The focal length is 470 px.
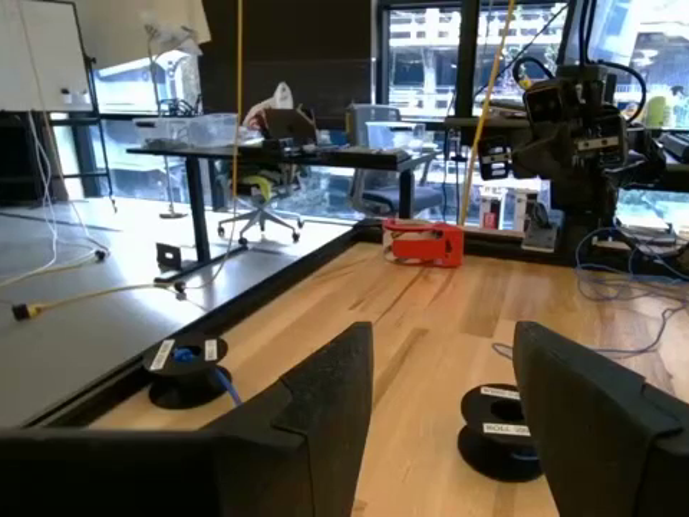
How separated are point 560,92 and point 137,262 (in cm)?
315.8

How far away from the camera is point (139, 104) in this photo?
4351 millimetres

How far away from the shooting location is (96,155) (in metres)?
4.658

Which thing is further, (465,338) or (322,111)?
(322,111)

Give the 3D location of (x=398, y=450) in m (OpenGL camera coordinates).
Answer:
(0.040, -0.140, -0.335)

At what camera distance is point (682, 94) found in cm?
298.2

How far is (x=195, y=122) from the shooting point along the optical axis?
2.747m

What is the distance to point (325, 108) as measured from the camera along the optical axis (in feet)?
12.028

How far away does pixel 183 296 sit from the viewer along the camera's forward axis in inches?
105.29

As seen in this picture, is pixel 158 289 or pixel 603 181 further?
pixel 158 289

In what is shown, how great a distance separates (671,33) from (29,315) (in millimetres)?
4223

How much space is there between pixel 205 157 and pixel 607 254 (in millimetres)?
2133

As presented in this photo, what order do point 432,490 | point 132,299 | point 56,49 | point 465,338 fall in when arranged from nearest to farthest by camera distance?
point 432,490 → point 465,338 → point 132,299 → point 56,49

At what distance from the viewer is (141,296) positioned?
8.788 feet

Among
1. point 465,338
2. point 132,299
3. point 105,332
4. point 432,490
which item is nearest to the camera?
point 432,490

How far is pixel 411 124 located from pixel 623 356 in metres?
2.110

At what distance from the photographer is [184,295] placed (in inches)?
106.25

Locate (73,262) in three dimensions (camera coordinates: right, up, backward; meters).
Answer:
(-1.781, -0.025, -3.258)

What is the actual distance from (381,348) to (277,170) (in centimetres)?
321.9

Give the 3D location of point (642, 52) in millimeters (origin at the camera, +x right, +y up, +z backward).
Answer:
(2071, 1437, -3022)

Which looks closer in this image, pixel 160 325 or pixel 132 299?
pixel 160 325

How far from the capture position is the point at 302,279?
0.663 metres

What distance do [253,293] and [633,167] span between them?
26.85 inches
